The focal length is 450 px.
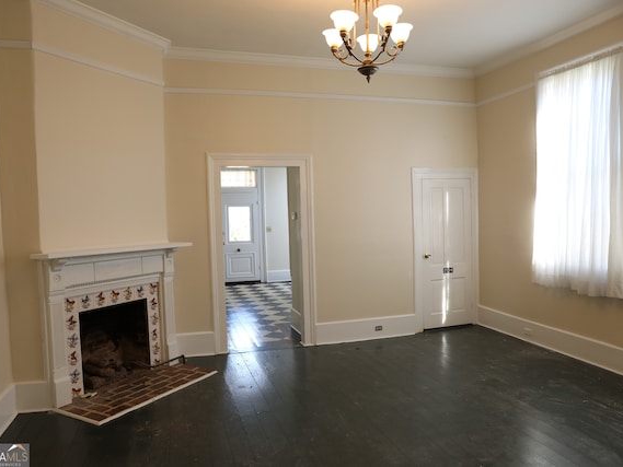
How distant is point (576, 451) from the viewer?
2.88 meters

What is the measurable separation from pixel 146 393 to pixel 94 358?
0.72 metres

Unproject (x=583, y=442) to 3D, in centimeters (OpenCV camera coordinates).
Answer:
(179, 138, 298)

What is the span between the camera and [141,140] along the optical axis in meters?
4.47

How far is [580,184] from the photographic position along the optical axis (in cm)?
449

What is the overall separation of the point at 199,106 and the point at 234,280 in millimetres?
5896

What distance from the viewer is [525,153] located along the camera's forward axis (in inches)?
207

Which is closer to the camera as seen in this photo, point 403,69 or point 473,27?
point 473,27

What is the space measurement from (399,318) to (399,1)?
11.8 ft

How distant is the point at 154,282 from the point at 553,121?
4.49 m

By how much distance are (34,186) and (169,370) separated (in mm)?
2126

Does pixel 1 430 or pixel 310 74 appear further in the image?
pixel 310 74

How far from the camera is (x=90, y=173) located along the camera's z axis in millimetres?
3977

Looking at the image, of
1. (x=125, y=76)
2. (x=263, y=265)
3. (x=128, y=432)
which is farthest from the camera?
(x=263, y=265)

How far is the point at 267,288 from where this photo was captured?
31.5 ft

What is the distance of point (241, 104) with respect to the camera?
16.7 feet

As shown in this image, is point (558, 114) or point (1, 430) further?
point (558, 114)

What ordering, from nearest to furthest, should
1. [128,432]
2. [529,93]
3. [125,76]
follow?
[128,432] < [125,76] < [529,93]

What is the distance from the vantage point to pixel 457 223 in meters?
6.00

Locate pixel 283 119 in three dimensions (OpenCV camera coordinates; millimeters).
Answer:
(-331, -1324, 5237)

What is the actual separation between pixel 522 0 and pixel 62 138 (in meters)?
4.12

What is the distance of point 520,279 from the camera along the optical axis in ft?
17.7

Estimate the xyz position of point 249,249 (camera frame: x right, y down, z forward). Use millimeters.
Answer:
(-1438, 379, 10378)
